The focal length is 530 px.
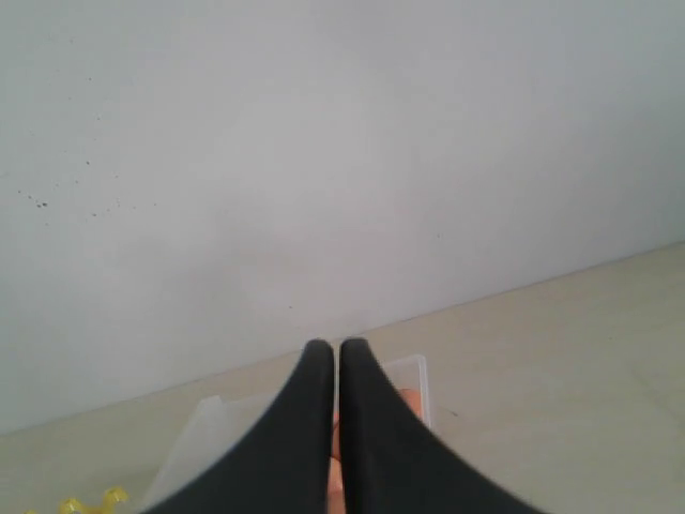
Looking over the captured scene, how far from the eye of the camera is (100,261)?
0.701 metres

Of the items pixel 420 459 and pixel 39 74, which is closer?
pixel 420 459

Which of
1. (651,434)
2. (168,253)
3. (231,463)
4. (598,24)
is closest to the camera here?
(231,463)

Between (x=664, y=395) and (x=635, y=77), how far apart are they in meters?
0.329

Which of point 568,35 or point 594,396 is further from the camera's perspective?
point 568,35

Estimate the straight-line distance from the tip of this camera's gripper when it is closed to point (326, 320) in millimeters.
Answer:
600

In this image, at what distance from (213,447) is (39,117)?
0.428 metres

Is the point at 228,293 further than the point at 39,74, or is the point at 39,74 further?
the point at 228,293

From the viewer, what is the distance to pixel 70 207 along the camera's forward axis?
2.197ft

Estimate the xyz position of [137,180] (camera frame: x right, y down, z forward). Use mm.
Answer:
(-248, -66, 648)

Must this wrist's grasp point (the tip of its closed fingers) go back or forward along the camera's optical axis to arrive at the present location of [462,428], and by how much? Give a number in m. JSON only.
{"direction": "forward", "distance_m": 0.356}

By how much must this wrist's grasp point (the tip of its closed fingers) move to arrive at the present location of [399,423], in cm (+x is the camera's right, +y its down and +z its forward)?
(1.0, -0.3, -3.9)

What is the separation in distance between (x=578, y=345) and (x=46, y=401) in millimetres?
763

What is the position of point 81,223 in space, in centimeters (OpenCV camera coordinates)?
(-33.0, -1.5, 67.8)

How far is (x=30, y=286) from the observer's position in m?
0.728

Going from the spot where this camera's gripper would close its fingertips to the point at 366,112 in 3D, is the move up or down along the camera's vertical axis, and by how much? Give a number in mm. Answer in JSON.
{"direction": "up", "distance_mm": 169}

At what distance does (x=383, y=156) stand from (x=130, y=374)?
0.495 meters

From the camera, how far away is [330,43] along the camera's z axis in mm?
566

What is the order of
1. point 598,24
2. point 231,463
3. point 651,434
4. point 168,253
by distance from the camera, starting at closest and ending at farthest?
point 231,463
point 651,434
point 598,24
point 168,253

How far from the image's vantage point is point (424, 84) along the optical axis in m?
0.578

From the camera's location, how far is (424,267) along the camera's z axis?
0.671m

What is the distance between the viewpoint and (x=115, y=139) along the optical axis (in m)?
0.629

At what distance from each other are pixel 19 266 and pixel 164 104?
31.6cm

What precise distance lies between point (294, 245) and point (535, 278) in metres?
0.307

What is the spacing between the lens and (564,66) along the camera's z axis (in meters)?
0.562

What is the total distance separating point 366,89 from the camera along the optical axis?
0.584 metres

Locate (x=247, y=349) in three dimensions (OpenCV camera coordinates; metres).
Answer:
(-0.131, 0.161, 0.741)
